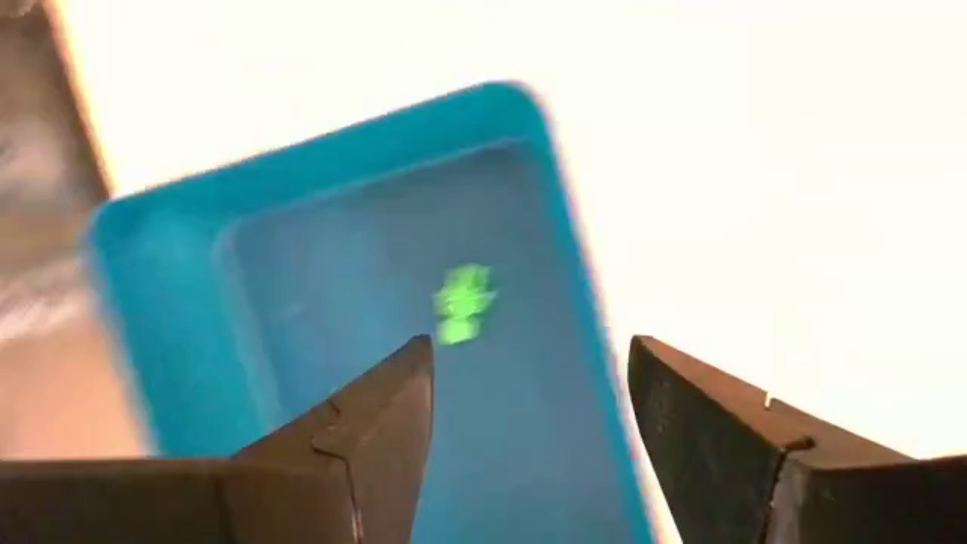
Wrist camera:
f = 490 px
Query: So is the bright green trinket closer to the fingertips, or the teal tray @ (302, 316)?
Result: The bright green trinket is closer.
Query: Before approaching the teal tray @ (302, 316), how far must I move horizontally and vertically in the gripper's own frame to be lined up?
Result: It's 107 mm to the left and 52 mm down.
